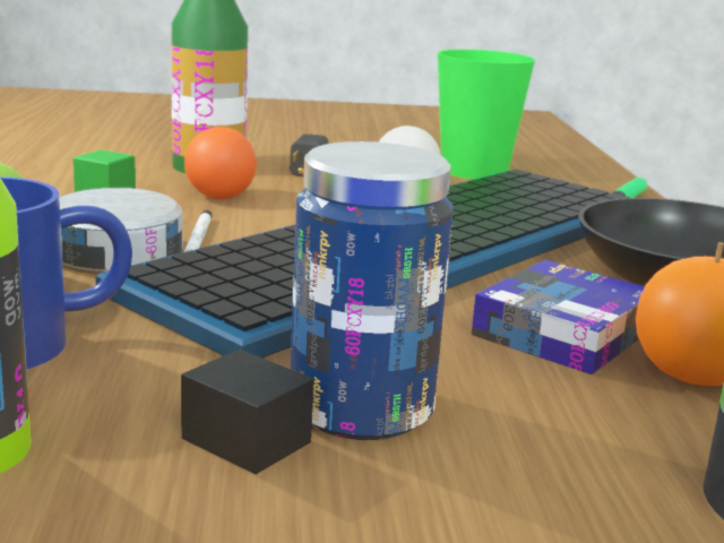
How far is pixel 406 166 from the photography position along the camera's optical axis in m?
0.409

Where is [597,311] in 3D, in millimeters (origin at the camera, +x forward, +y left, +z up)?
(532, -128, -22)

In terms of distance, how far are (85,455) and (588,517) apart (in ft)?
0.684

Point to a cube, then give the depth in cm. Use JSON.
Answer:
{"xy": [104, 171], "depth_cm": 74.5}

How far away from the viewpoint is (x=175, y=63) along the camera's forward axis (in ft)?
2.729

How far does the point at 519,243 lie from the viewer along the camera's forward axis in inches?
26.63

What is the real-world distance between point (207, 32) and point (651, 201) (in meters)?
0.380

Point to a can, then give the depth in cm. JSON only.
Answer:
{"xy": [140, 218], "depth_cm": 61.0}

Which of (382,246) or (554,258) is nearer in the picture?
(382,246)

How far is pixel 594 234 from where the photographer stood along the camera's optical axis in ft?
2.055

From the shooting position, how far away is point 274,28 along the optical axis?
287.6cm

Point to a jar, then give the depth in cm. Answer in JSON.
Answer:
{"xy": [371, 285], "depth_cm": 40.7}

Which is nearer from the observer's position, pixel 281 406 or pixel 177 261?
pixel 281 406

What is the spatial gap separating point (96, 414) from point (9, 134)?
0.592 metres

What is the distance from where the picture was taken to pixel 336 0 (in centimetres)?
281.5

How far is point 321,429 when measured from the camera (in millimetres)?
440

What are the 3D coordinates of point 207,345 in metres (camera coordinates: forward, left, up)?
(0.517, 0.081, -0.039)

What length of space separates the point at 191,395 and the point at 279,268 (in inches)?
7.49

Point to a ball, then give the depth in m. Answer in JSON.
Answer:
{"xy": [221, 163], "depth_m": 0.753}

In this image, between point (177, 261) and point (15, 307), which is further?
point (177, 261)

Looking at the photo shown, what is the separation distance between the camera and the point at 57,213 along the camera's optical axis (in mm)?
484
